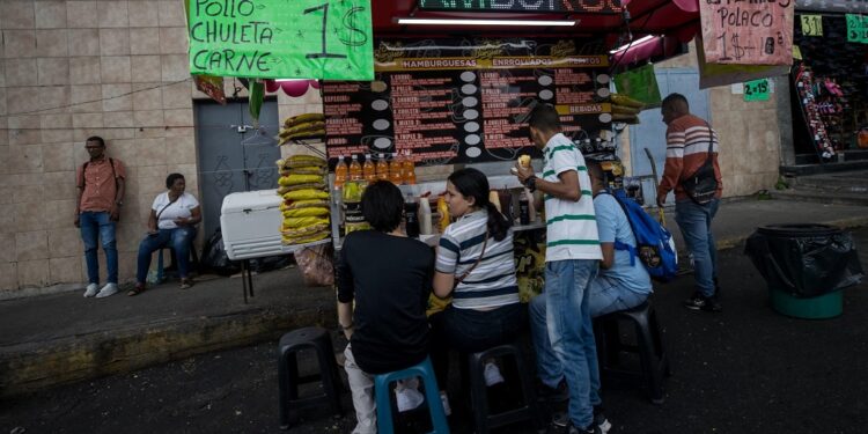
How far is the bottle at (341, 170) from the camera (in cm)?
381.6
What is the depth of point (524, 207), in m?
3.65
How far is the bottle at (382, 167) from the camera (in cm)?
390.8
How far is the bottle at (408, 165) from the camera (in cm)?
398.8
